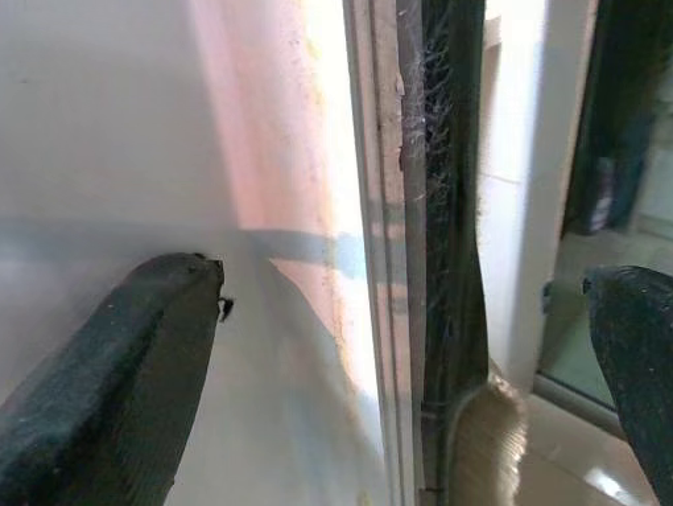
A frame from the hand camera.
How far does pixel 424,66 lie from the point of view of this shot?
(A) 45.0 cm (B) 13.8 cm (C) 7.6 cm (D) 24.9 cm
Answer:
(C) 7.6 cm
how far away is pixel 260,130 from the camera in this shot
(A) 18.2 cm (B) 9.9 cm
Answer:
(B) 9.9 cm
Guess how far pixel 438,99 is from the lens.
(A) 12.1 cm (B) 7.9 cm
Answer:
(B) 7.9 cm
Please determine whether pixel 368,455 is closer to the camera than pixel 305,66.
(A) Yes (B) No
Answer:
(B) No
I want to know how far pixel 305,66 is from pixel 368,455.
(A) 9.6 cm (B) 6.6 cm
Answer:
(A) 9.6 cm
